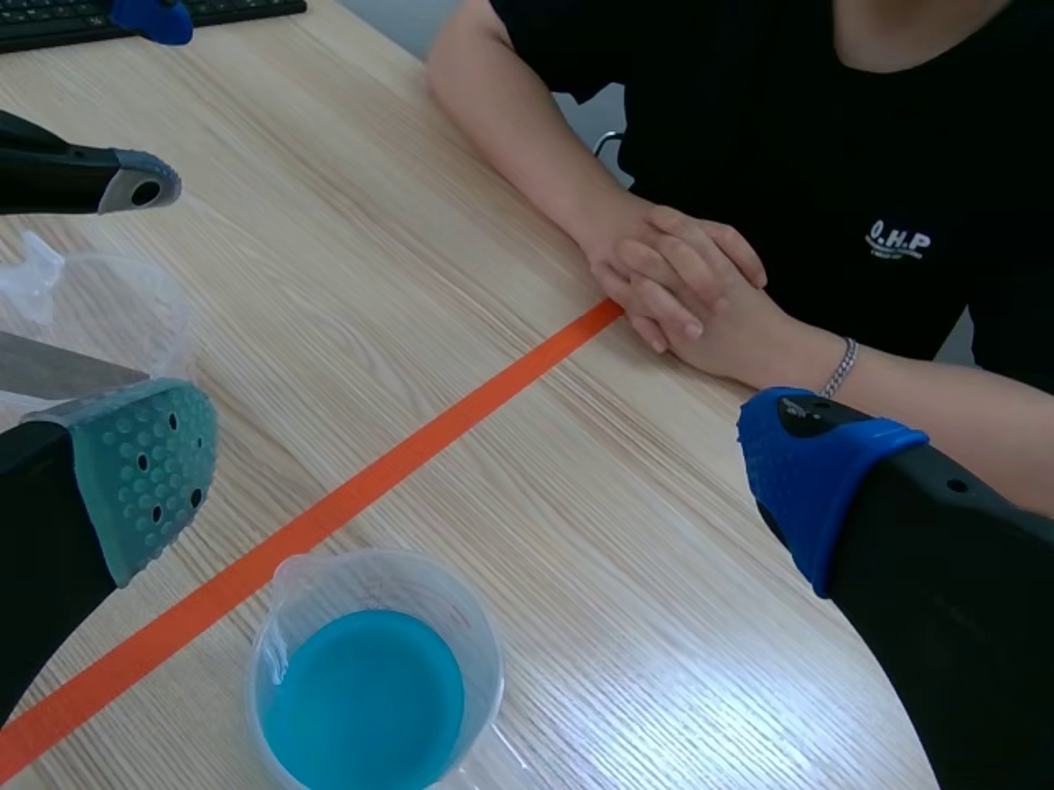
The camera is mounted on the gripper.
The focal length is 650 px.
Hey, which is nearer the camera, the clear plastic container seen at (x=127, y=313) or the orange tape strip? orange tape strip
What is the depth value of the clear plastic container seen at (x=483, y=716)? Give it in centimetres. 26.7
